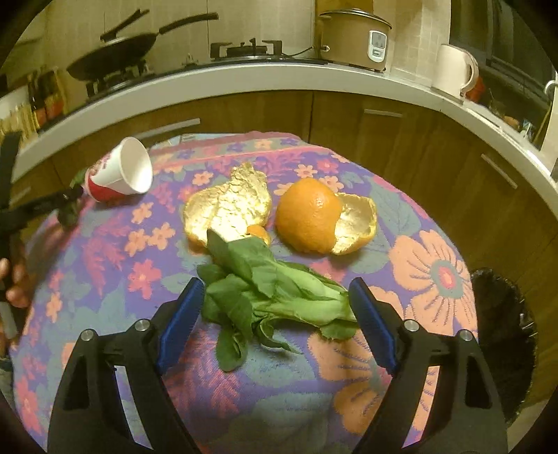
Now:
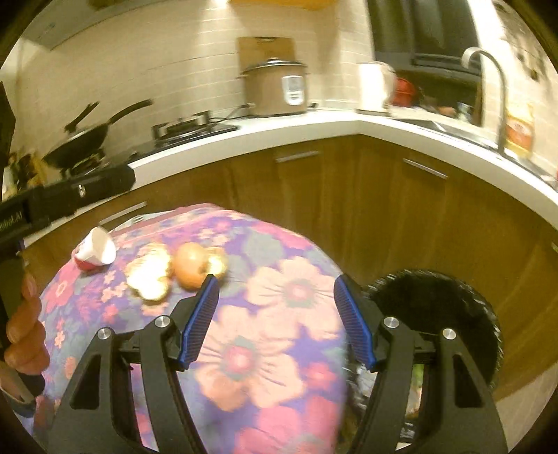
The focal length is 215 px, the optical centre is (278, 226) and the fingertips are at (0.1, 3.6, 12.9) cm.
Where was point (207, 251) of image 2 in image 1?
[341, 199]
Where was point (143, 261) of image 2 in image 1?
[217, 194]
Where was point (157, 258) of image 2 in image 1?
[247, 193]
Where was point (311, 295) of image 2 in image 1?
[458, 283]
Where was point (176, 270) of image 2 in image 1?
[293, 220]
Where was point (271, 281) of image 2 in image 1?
[418, 258]
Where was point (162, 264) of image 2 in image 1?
[256, 205]
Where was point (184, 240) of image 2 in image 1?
[271, 174]
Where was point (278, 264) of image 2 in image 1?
[420, 236]
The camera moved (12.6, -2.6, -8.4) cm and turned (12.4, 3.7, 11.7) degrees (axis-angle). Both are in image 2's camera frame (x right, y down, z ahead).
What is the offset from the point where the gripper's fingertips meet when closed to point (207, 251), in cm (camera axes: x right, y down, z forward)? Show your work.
In image 1: (341, 199)
Lens distortion: small
Without the rotation = (341, 199) rotated by (-12.4, -3.7, -11.7) degrees = (324, 235)
Shift in x = 324 - 207 = 117 px
Pixels from centre = 324 - 278 = 46 px
Depth = (focal length * move right - pixels from centre * move ahead) / shift = (215 * 12.6 - 46 * (-8.4)) / 117 = (2709 - (-386.4)) / 117 = 3095.4 / 117 = 26.5 cm
Right of the camera ≈ -9.2 cm
Down from the camera ≈ 3.1 cm
Offset = (right, down, depth) - fingertips = (-9.2, 3.1, 26.5) - (0.1, 3.6, 12.9) = (-9.3, -0.5, 13.6) cm
Is that point where the fingertips would close? no
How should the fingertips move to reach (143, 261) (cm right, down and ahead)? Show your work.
In image 1: (217, 194)
Lens distortion: too large to triangulate
Depth by eye ≈ 25.2 cm
Right of the camera ≈ -18.7 cm
Down from the camera ≈ 4.8 cm
Offset = (right, down, depth) - fingertips = (-18.7, 4.8, 25.2) - (0.1, 3.6, 12.9) = (-18.8, 1.2, 12.3) cm
Is that point where the fingertips would close? no
